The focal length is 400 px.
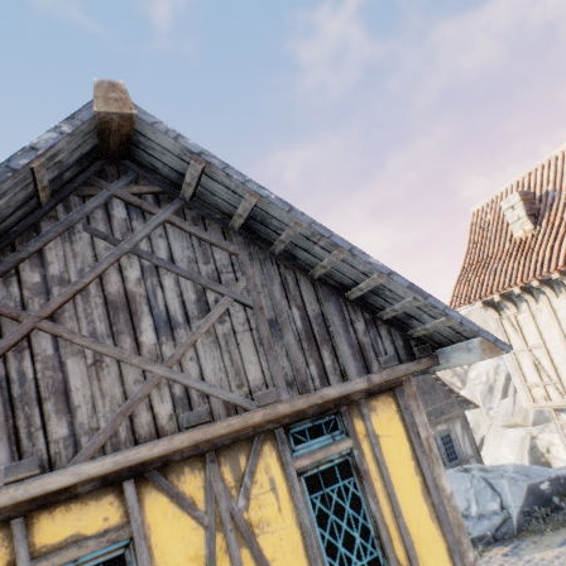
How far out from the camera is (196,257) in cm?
401

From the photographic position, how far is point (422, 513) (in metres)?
4.26

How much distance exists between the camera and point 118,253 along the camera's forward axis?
366 cm

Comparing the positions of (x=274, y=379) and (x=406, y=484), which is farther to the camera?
(x=406, y=484)

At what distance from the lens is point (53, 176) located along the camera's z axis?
11.2 ft

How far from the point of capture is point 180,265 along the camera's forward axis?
12.8 feet

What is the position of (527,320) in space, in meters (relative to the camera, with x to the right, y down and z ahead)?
(6.02, 0.94, 9.95)

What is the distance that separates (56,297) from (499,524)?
14.5 m

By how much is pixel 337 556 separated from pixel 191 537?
1.46 m

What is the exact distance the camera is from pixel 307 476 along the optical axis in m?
3.89

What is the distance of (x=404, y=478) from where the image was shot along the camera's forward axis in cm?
433

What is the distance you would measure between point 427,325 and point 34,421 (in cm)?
380

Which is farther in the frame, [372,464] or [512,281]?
[512,281]

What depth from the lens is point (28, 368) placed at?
10.1ft

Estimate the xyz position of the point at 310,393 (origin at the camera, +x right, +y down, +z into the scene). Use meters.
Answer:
(0.27, 1.09, 3.91)

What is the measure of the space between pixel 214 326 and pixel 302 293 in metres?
1.06

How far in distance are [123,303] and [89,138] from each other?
142 cm

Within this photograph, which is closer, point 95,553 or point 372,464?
point 95,553

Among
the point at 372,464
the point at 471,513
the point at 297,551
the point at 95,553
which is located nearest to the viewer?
the point at 95,553

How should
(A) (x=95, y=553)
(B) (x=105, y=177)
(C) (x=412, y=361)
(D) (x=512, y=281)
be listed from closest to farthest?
(A) (x=95, y=553) < (B) (x=105, y=177) < (C) (x=412, y=361) < (D) (x=512, y=281)

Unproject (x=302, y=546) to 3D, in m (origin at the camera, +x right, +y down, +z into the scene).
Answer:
(0.19, 2.48, 3.63)

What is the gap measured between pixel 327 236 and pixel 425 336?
5.96 ft

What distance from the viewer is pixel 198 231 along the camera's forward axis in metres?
4.08
